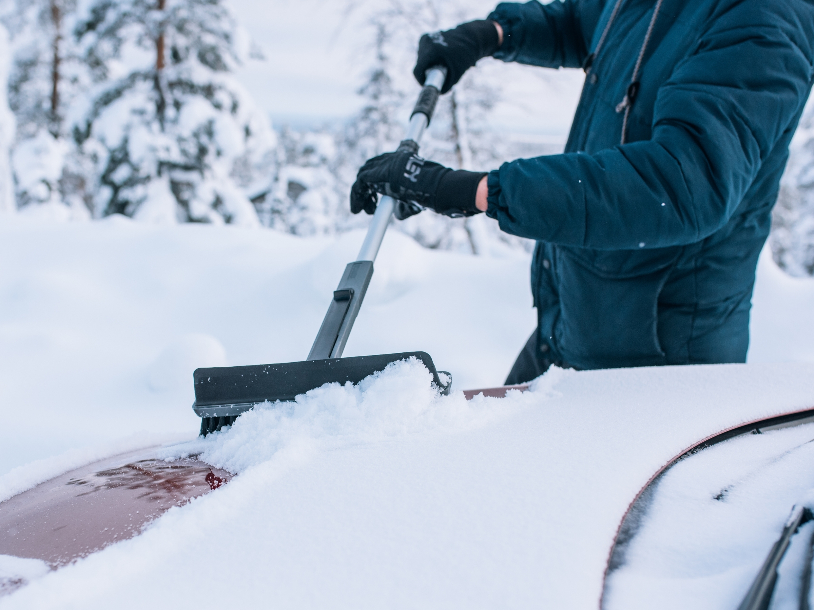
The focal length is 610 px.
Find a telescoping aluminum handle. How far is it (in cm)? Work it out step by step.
Location: (371, 242)
Edges: (320, 360), (442, 67)
Span in pixels = sqrt((442 - 320)^2 + (360 - 67)^2) = 317 px
Physical span: about 59.6 cm
Distance = focal length * physical span / span in pixels = 610 * 59.6 / 317 = 114.7 cm
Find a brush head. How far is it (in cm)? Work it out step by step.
Location: (287, 381)
Edges: (197, 395), (431, 359)
Span in pixels = sqrt((431 - 197)^2 + (395 - 359)^2) = 237 px
Physical span: about 34.1 cm
Distance = focal length * physical span / span in pixels = 610 * 34.1 / 237 = 87.8 cm
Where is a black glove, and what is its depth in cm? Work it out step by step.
Location: (414, 185)
Edges: (354, 182), (476, 190)
Span in pixels = sqrt((476 - 354)^2 + (190 - 182)^2) = 122 px
Physical span: about 22.6 cm
Distance = focal length * physical span / span in pixels = 610 * 22.6 / 122 = 113.0 cm
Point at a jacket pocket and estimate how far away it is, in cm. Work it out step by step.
Location: (611, 308)
Edges: (598, 367), (623, 253)
Span in pixels = sqrt((623 - 598)^2 + (367 - 253)^2) = 117 px
Physical span: about 22.4 cm
Distance = focal length * physical span / span in pixels = 610 * 22.4 / 117 = 116.8 cm
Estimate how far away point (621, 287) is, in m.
1.145
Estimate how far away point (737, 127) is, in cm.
90.3
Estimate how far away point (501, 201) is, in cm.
97.4
